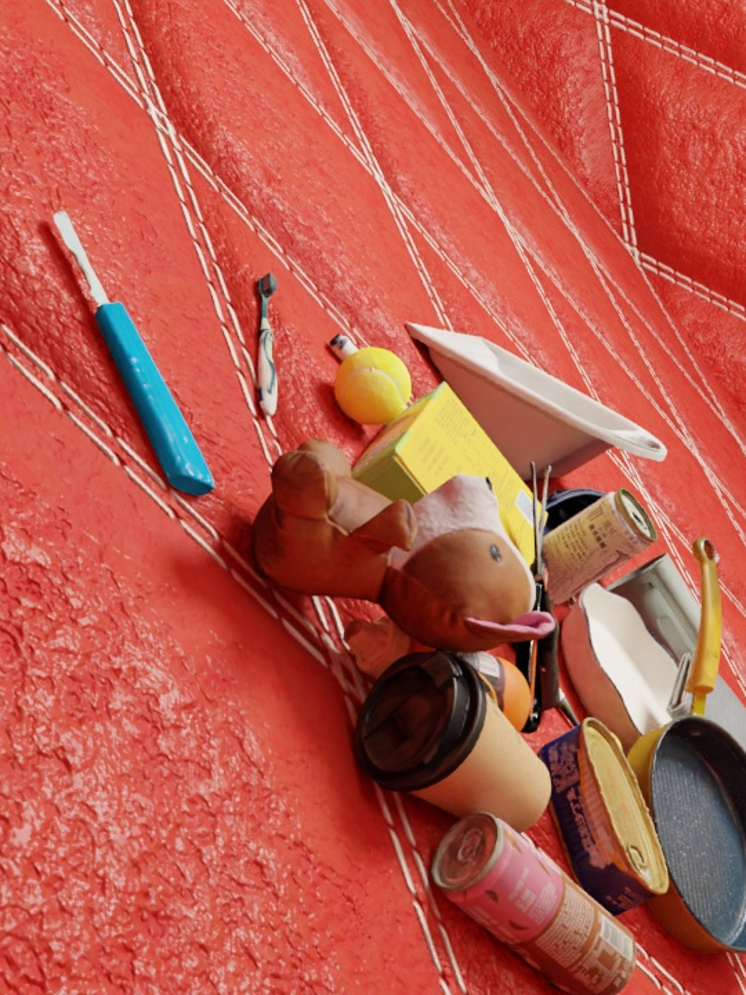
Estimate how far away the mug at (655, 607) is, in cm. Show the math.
Edge pixels: (621, 577), (692, 653)
Physical size parallel to the image plane ≈ 11.0 cm
Size in pixels = √((692 − 621)² + (653 − 577)²) = 104 px
Focal length ≈ 1270 px
Depth = focal length × physical size ÷ size in pixels = 1270 × 11.0 ÷ 104 = 134.3 cm
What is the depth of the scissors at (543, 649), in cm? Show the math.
Edge pixels: (533, 462), (555, 707)
Physical size parallel to the image plane ≈ 19.4 cm
Size in pixels = √((555 − 533)² + (707 − 462)²) = 246 px
Depth = focal length × physical size ÷ size in pixels = 1270 × 19.4 ÷ 246 = 100.2 cm
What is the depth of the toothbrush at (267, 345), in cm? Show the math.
Edge pixels: (267, 273), (266, 416)
Physical size parallel to the image plane ≈ 11.4 cm
Size in pixels = √((267 − 266)² + (416 − 273)²) = 143 px
Depth = focal length × physical size ÷ size in pixels = 1270 × 11.4 ÷ 143 = 101.2 cm
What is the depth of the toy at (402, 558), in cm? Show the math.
Edge pixels: (251, 550), (555, 621)
Physical size parallel to the image plane ≈ 20.2 cm
Size in pixels = √((555 − 251)² + (621 − 550)²) = 312 px
Depth = focal length × physical size ÷ size in pixels = 1270 × 20.2 ÷ 312 = 82.2 cm
